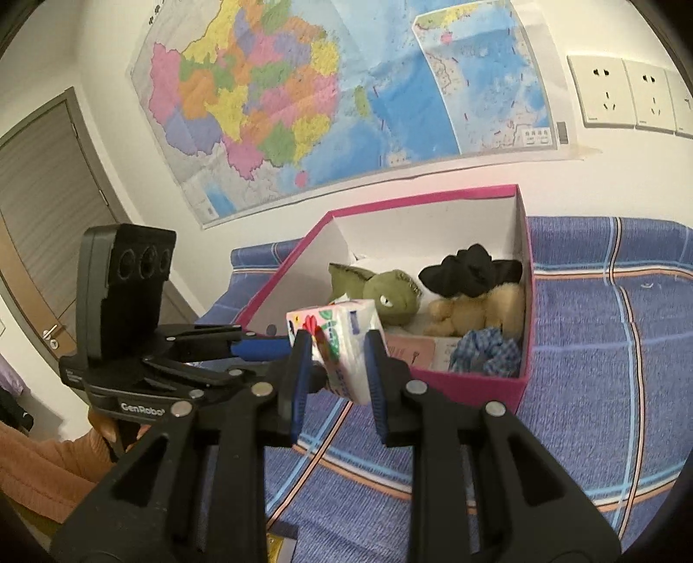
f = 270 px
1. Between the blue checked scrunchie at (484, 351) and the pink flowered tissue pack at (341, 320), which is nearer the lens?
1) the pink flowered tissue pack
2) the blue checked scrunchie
1)
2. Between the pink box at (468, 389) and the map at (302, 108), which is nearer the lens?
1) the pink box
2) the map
1)
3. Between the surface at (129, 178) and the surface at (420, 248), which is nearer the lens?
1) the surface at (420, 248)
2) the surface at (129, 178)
1)
